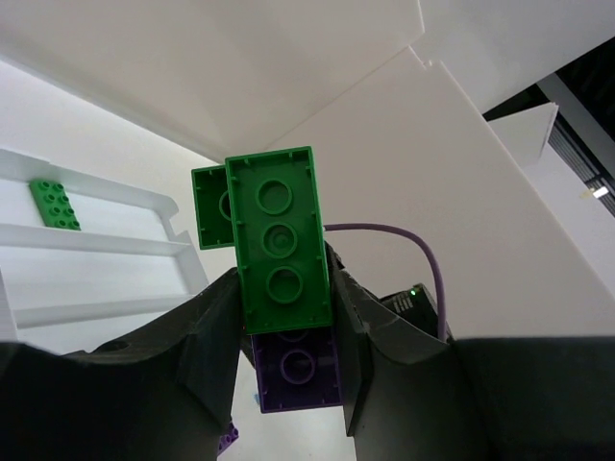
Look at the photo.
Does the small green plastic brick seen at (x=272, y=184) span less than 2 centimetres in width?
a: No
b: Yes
a: No
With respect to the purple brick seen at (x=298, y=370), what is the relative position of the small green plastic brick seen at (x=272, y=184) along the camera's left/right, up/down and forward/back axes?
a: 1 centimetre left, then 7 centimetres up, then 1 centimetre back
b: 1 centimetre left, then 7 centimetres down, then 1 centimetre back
a: 1 centimetre left, then 7 centimetres up, then 1 centimetre back
